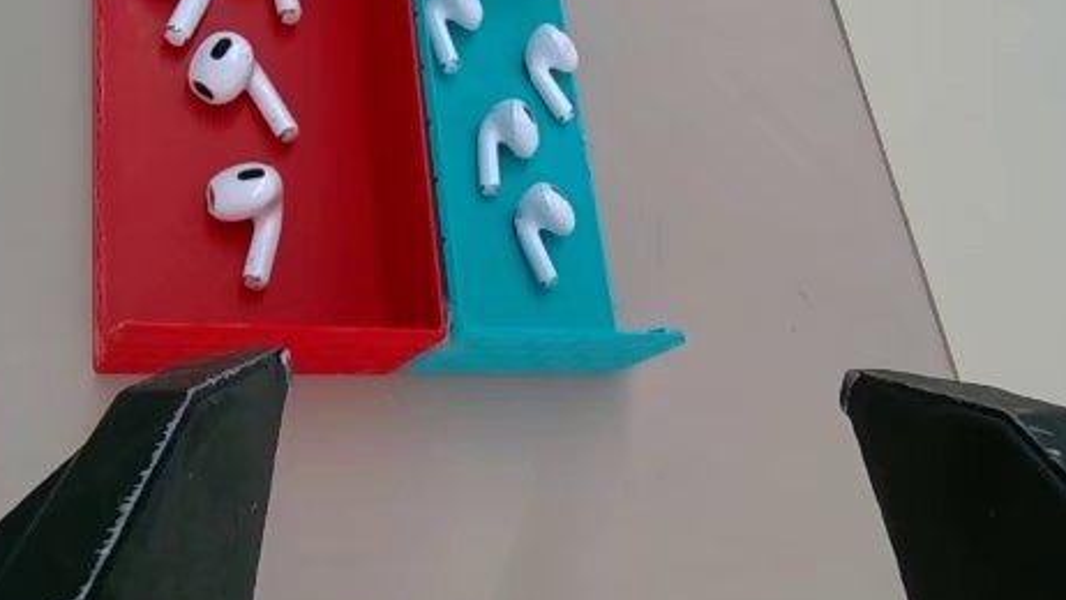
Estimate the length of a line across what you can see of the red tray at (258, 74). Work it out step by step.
Real size ≈ 8.1 cm
Opposite edges: (96, 75), (419, 74)
Apparent size = √((419 - 96)² + (75 - 74)²) = 323 px
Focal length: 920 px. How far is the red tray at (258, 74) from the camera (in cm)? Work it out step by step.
Distance = focal length · real size / apparent size = 920 · 8.1 / 323 = 23.1 cm
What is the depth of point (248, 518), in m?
0.091
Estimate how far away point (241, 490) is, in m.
0.087
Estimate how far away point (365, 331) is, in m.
0.207
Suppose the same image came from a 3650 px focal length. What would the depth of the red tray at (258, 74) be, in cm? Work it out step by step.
Distance = focal length · real size / apparent size = 3650 · 8.1 / 323 = 91.5 cm
